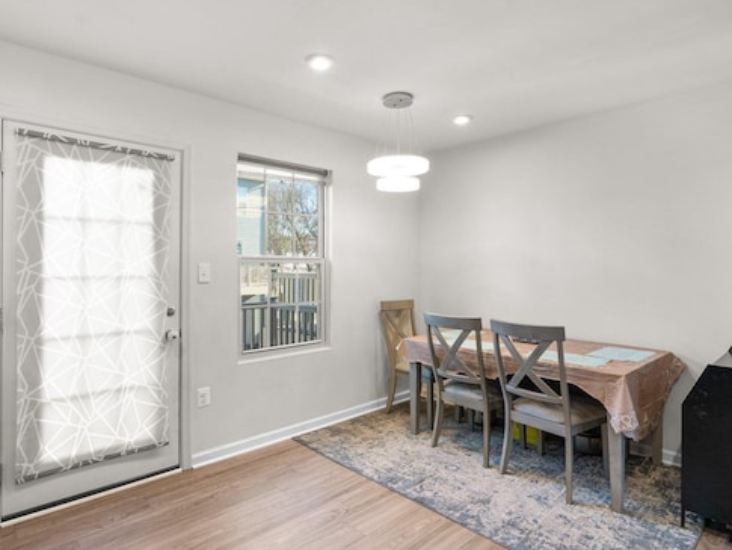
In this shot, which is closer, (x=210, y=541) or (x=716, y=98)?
(x=210, y=541)

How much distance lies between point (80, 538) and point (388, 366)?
2727 millimetres

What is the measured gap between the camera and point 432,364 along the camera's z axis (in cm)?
329

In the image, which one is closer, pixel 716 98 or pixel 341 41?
pixel 341 41

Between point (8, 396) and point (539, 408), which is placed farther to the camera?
point (539, 408)

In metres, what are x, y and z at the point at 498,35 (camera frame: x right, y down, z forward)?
(0.65, -1.18, 2.30)

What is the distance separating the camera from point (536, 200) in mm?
3839

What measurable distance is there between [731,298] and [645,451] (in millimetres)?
1142

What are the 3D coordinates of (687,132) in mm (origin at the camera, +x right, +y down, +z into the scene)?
(2080, -929, 3117)

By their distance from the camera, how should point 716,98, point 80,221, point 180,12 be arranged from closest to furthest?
point 180,12, point 80,221, point 716,98

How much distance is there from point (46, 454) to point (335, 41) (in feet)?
8.66

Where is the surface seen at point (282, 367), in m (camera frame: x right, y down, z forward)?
(-0.64, 0.71, 3.50)

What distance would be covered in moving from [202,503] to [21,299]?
1.45m

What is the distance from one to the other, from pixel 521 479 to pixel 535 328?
1.00m

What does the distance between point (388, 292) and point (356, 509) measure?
84.8 inches

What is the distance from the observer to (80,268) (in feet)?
8.08

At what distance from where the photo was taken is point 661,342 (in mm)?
3233

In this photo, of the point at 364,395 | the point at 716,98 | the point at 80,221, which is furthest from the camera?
the point at 364,395

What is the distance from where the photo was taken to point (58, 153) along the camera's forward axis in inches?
93.3

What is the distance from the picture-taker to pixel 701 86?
304 cm

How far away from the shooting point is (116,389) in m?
2.62

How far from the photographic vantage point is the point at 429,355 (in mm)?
3368

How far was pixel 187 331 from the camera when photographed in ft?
9.54
